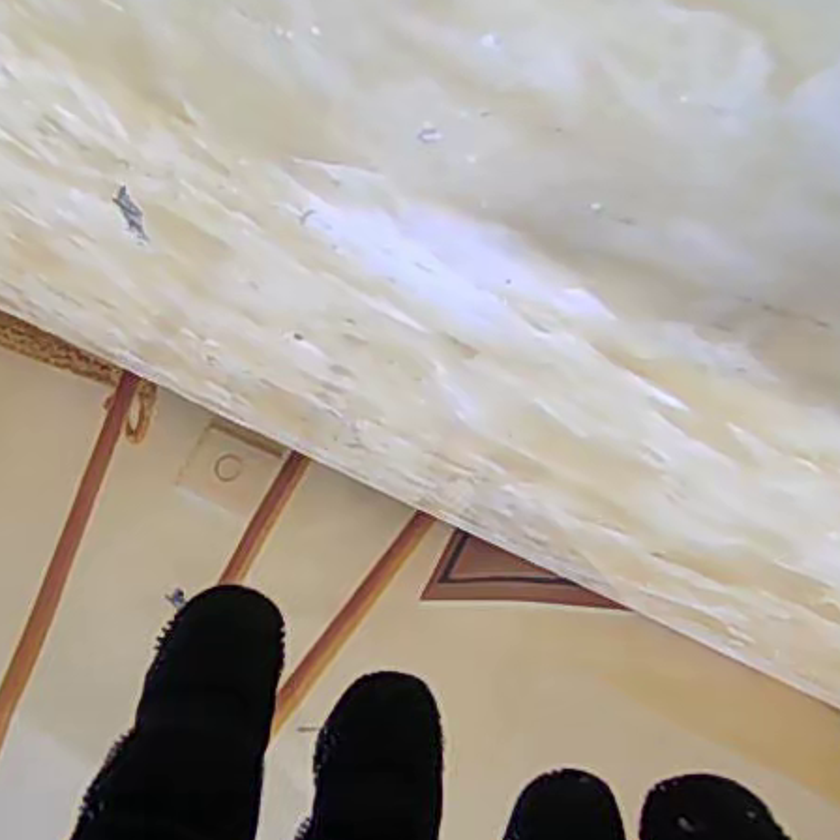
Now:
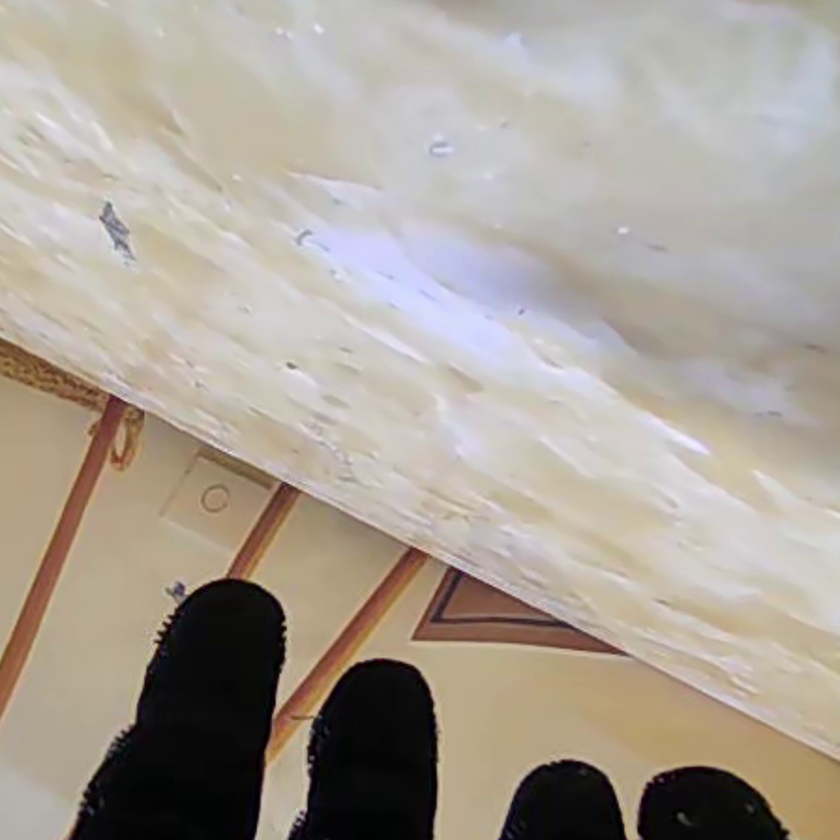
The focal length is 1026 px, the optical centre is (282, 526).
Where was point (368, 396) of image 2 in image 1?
[371, 364]
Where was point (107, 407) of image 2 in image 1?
[121, 382]
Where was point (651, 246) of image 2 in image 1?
[621, 220]
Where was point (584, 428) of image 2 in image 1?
[572, 389]
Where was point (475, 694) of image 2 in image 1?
[483, 655]
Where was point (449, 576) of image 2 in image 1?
[455, 537]
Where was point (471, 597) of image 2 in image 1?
[477, 556]
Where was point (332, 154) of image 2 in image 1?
[331, 141]
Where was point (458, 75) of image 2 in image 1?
[442, 71]
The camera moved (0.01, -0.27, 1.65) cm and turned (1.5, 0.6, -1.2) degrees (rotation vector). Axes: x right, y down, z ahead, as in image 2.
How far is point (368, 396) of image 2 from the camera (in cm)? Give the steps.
Match in image 1: (371, 364)
Lens distortion: small
Corrected for the turn = (371, 364) rotated by (-1.5, -0.6, 1.2) degrees = (363, 393)
Shift in x = 363 - 368 = -5 px, too small to triangulate
Depth: about 28.5 cm
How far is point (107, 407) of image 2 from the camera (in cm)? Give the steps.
Match in image 1: (121, 382)
Lens distortion: small
Corrected for the turn = (121, 382) rotated by (-1.5, -0.6, 1.2) degrees = (113, 406)
Shift in x = 113 - 107 = 6 px, too small to triangulate
Depth: about 53.9 cm
